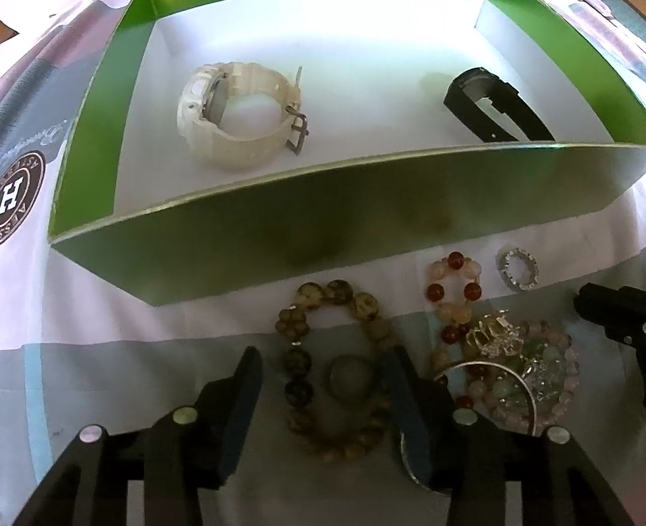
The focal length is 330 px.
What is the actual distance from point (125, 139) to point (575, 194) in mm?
216

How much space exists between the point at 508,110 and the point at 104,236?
21.8cm

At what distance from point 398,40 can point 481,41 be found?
8.5 cm

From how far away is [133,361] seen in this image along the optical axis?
0.125 m

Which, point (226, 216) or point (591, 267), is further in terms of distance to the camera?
point (591, 267)

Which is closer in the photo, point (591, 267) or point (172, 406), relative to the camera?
point (172, 406)

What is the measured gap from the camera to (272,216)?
0.289 ft

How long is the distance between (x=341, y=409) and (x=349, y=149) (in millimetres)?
126

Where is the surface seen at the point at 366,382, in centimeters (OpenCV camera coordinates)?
(1.8, 4.8, 12.6)

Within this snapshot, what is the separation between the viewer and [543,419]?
11.6 centimetres

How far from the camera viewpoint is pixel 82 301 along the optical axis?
0.436 ft

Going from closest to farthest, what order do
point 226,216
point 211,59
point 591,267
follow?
point 226,216
point 591,267
point 211,59

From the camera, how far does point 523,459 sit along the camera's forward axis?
2.39 inches

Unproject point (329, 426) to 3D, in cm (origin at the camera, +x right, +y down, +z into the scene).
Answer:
(0.3, 6.5, 11.9)

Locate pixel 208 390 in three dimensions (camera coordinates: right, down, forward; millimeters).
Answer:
(-34, 37, 88)

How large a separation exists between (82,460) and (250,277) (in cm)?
9.1

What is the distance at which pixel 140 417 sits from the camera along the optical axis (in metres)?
0.116

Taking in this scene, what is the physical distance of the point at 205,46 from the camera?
0.663 feet

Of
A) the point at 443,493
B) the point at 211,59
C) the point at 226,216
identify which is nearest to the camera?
the point at 226,216

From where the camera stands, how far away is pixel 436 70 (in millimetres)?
195

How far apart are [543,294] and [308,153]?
0.142 metres

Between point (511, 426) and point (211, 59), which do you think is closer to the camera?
point (511, 426)

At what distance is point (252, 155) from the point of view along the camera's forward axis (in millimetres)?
150
